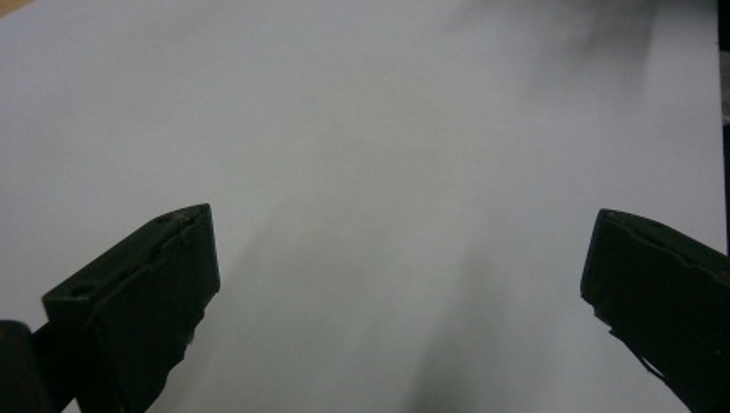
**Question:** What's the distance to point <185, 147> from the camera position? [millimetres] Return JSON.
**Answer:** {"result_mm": 212}

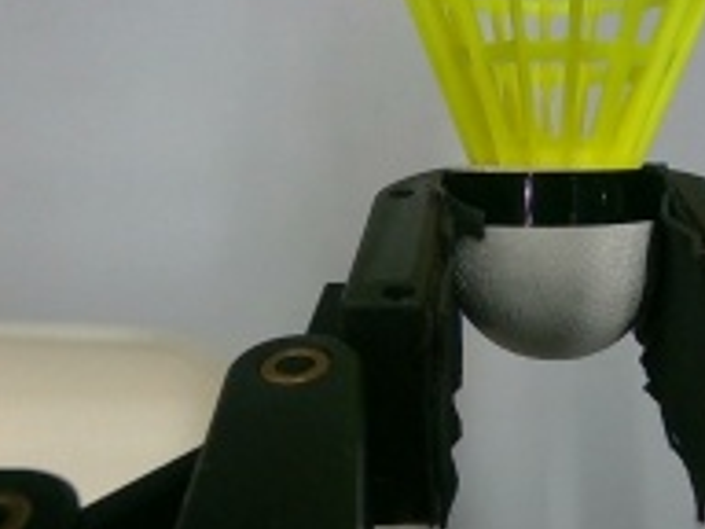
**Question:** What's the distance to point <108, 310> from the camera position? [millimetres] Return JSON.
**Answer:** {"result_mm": 344}

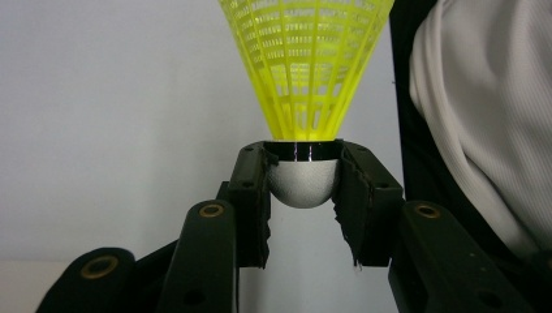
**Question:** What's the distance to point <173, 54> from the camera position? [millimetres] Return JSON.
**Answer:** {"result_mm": 269}

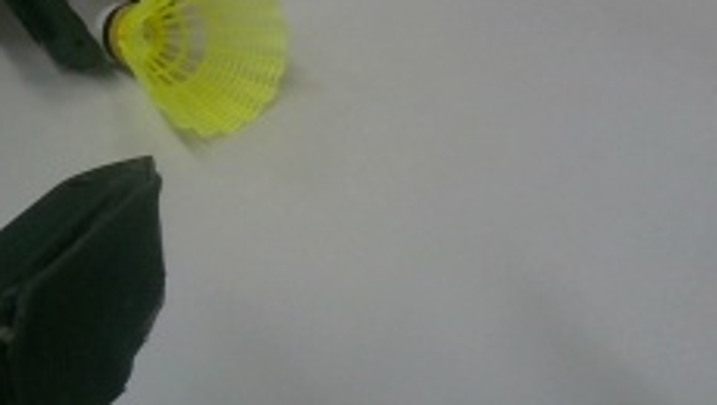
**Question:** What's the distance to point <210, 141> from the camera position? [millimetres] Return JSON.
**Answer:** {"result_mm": 257}

